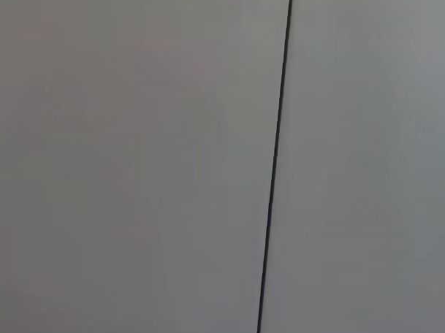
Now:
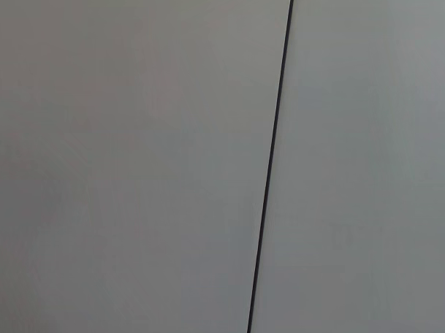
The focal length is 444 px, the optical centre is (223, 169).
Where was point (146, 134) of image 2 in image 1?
[148, 157]
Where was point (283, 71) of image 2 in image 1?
[282, 85]
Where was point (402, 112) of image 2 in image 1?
[404, 120]
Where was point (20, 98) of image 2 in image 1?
[20, 129]
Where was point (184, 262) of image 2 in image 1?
[193, 284]
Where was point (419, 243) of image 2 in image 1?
[429, 251]
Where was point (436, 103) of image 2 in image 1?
[438, 109]
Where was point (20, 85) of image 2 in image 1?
[19, 116]
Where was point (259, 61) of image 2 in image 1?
[258, 76]
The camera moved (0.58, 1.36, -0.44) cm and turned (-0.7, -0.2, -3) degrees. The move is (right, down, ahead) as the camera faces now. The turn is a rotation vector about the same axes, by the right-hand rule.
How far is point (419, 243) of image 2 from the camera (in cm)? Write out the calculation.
Same point in image 1: (429, 251)
Lens distortion: small
With the camera's turn undone = (429, 251) rotated by (0.7, 0.2, 3) degrees = (426, 256)
Shift in y = 256 - 243 = 13 px
Pixels from centre = 256 - 169 = 87 px
Depth = (focal length × move down - pixels from centre × move ahead) / shift = (444 × 1.36 - 87 × (-0.44)) / 13 = (603.84 - (-38.28)) / 13 = 642.12 / 13 = 49.4 cm
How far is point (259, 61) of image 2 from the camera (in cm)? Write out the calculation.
Same point in image 1: (258, 76)
Lens distortion: small
With the camera's turn undone = (258, 76) rotated by (0.7, 0.2, 3) degrees = (265, 72)
Shift in y = 72 - 61 = 11 px
Pixels from centre = 72 - 169 = -97 px
Depth = (focal length × move down - pixels from centre × move ahead) / shift = (444 × 1.36 - (-97) × (-0.44)) / 11 = (603.84 - 42.68) / 11 = 561.16 / 11 = 51.0 cm
